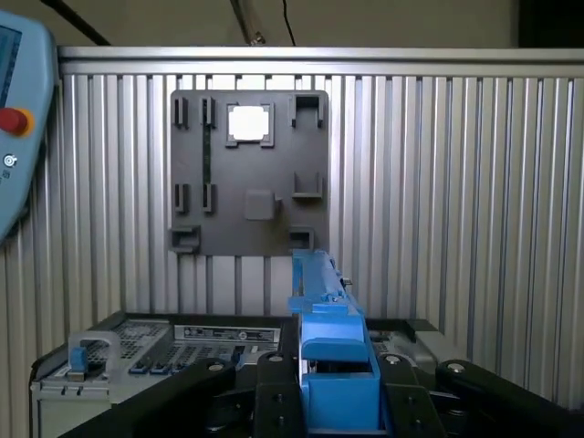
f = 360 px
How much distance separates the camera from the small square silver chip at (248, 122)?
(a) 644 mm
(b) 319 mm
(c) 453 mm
(c) 453 mm
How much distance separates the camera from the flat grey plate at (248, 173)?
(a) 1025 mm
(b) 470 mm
(b) 470 mm
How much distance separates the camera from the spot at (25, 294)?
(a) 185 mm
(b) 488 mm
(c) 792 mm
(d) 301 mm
(b) 488 mm
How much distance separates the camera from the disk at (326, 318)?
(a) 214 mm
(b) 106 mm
(b) 106 mm
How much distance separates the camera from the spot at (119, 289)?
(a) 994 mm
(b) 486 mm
(b) 486 mm
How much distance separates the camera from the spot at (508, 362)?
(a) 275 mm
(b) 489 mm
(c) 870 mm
(b) 489 mm
